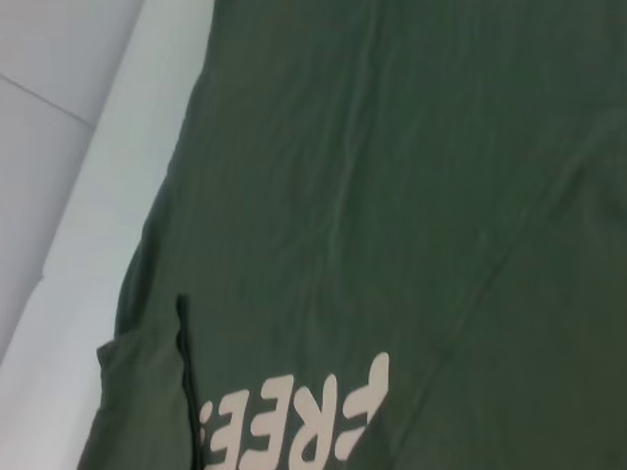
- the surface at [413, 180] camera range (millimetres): 417
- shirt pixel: [454, 180]
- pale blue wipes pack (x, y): not visible
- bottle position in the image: not in this picture
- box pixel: not in frame
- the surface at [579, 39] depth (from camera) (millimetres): 359
